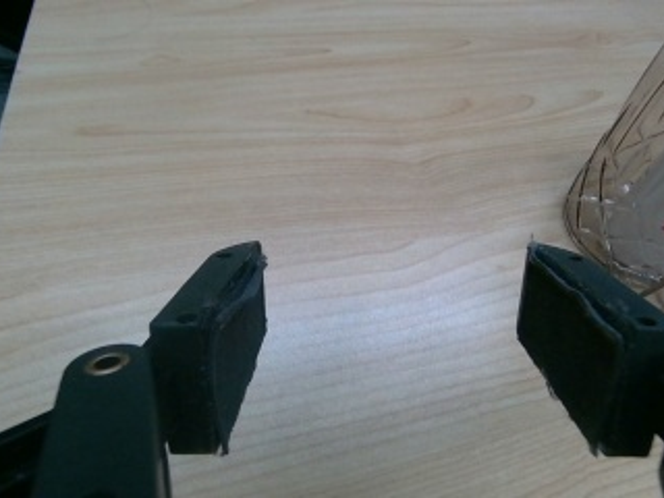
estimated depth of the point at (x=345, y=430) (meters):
0.160
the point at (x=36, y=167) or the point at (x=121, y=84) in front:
point at (x=36, y=167)
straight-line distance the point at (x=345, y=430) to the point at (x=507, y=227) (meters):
0.123
